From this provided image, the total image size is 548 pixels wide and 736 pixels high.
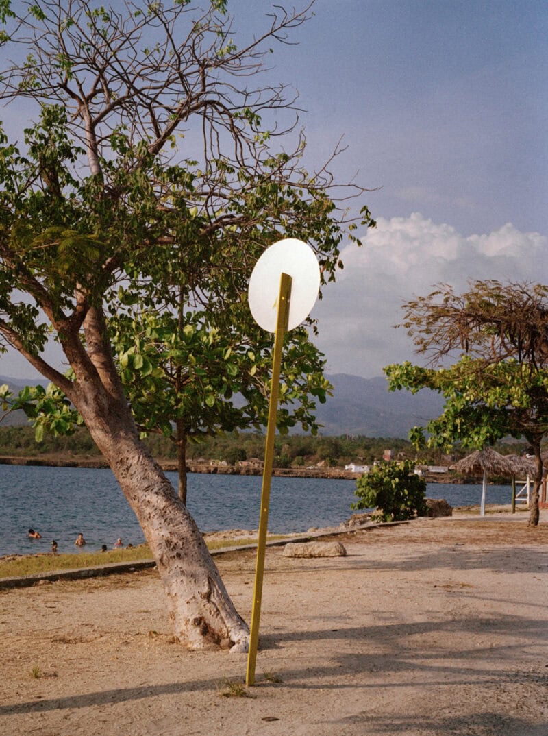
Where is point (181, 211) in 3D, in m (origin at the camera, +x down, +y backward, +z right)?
(-1.71, -7.92, -1.01)

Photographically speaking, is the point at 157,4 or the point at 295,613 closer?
the point at 295,613

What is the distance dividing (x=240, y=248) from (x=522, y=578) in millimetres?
6001

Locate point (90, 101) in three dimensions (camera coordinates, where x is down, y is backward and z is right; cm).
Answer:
(-359, -976, -247)

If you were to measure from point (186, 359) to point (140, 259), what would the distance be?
1429 millimetres

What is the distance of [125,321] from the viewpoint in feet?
36.7

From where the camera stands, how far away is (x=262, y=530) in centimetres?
483

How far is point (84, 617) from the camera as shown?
738 centimetres

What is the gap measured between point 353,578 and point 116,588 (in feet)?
10.4

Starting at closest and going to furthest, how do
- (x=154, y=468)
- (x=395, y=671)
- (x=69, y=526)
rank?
(x=395, y=671) < (x=154, y=468) < (x=69, y=526)

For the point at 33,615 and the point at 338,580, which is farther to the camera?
the point at 338,580

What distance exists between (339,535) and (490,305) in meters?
6.05

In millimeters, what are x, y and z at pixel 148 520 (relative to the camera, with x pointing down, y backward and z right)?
(1373, -6512, -1132)

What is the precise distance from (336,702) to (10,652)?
2867mm

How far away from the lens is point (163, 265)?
7.77 metres

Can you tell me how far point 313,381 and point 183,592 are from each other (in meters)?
3.97

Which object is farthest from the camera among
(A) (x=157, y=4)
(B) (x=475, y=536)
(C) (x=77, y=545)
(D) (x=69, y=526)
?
(D) (x=69, y=526)

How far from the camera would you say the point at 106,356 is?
7.67 metres

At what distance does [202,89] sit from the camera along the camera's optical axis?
30.5 ft

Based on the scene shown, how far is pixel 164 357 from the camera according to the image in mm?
8812

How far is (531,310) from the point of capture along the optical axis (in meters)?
15.2

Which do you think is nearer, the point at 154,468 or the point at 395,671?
the point at 395,671

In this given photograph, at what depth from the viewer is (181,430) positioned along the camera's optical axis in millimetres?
11953
